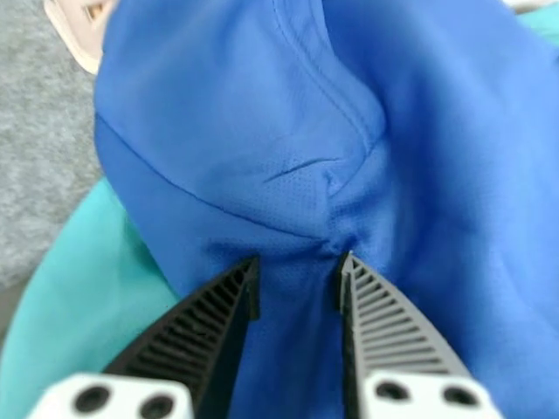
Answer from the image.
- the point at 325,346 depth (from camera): 12.8 centimetres
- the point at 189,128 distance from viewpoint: 14.0 centimetres
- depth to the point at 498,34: 14.4 centimetres
